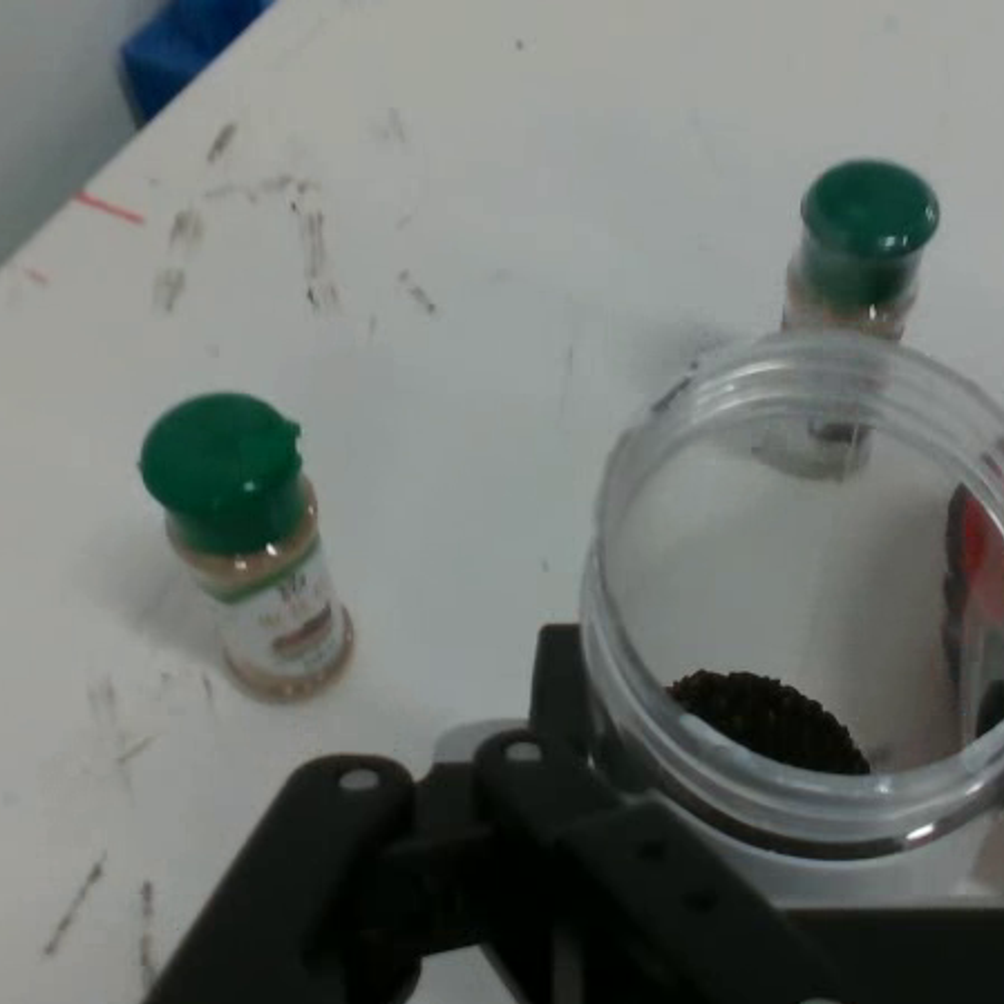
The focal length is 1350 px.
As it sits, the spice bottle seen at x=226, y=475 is 9.8 centimetres tall.
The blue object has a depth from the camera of 69.7 centimetres.
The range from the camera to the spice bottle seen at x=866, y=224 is 35.8 centimetres.
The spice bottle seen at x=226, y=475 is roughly 3.3 centimetres across.
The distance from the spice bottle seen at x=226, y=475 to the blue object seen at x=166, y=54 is 46.3 centimetres.
